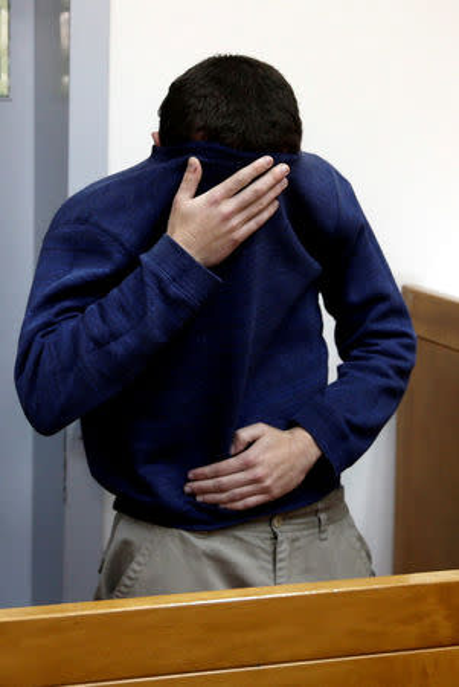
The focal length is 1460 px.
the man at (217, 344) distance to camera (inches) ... 75
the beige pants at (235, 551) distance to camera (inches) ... 76
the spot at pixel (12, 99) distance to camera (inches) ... 99
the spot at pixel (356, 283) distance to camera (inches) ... 81
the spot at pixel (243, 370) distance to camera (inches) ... 75
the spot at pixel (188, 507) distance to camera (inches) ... 76
